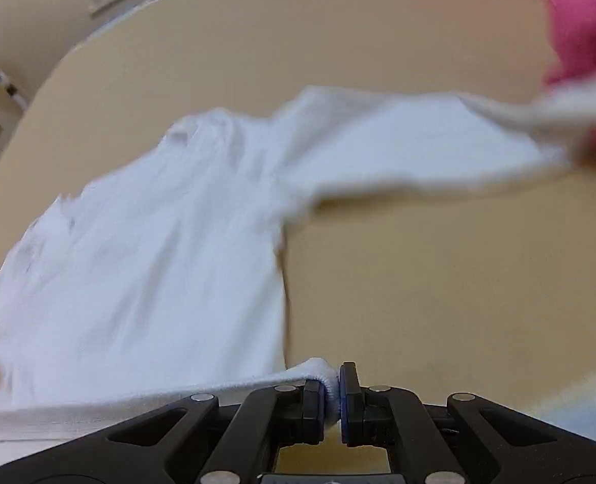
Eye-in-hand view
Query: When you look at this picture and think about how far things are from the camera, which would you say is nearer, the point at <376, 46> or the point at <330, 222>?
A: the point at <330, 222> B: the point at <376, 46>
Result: A
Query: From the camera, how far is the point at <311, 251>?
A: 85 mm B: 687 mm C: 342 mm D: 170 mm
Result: C
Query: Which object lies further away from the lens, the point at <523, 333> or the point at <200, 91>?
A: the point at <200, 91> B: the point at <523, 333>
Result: A
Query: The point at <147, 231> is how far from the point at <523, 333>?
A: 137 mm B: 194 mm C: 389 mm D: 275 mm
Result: C
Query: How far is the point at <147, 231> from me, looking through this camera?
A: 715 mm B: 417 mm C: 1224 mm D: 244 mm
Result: B
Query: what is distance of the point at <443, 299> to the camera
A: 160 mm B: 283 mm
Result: B
